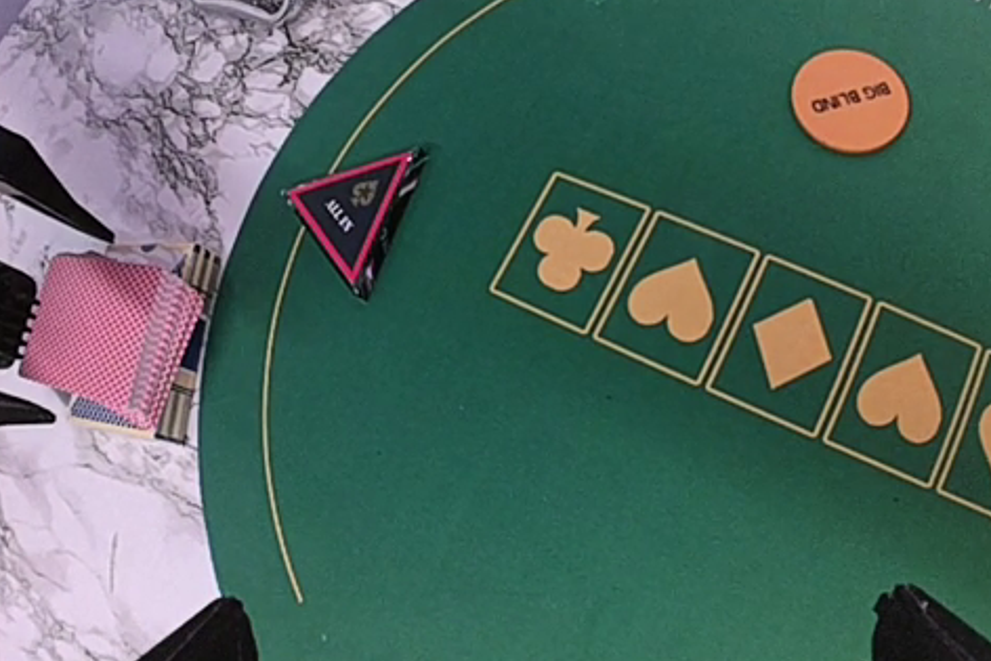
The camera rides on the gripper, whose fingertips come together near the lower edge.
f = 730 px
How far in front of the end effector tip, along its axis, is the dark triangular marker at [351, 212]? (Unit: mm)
~216 millimetres.
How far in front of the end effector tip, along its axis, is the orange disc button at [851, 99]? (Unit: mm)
~214 millimetres.
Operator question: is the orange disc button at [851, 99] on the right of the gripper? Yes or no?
Yes.
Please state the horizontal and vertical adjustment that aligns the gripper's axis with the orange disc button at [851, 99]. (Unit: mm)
Right: 118 millimetres and up: 36 millimetres.
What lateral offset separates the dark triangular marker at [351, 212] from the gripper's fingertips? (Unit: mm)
Left: 87 millimetres.
